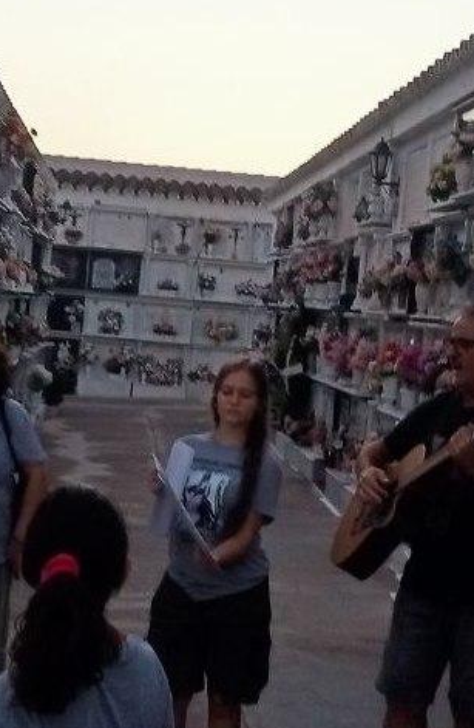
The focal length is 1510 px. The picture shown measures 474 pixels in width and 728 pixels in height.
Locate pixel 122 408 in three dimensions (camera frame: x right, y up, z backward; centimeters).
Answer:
(-241, -95, -3204)

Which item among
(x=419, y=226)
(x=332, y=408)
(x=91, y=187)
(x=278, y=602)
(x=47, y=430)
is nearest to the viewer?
(x=278, y=602)

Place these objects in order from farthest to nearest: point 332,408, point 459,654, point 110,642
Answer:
point 332,408, point 459,654, point 110,642

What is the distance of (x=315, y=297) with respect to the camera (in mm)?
20379

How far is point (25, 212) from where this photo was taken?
23.7 metres

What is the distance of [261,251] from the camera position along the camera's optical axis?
1512 inches

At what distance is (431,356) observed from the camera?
1115 centimetres

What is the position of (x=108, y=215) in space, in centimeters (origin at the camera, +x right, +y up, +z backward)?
(-326, 375, -3897)

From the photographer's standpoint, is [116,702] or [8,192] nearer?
[116,702]

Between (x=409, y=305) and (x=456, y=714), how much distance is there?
8691 mm

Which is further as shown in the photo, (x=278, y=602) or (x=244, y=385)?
(x=278, y=602)

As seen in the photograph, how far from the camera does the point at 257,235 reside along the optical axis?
3859 cm

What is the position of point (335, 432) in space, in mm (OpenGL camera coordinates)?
(1198, -826, -18345)

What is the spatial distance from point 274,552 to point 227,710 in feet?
24.8

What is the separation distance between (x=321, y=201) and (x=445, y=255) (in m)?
10.2

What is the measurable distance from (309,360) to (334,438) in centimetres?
312

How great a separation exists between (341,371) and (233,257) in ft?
71.8

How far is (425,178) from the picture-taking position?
13.6 m

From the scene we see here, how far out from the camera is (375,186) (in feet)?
50.9

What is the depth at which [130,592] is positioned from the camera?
34.0 ft

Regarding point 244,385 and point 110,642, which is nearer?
point 110,642

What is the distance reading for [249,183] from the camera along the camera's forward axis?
40.7 meters

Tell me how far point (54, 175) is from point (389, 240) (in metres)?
25.3
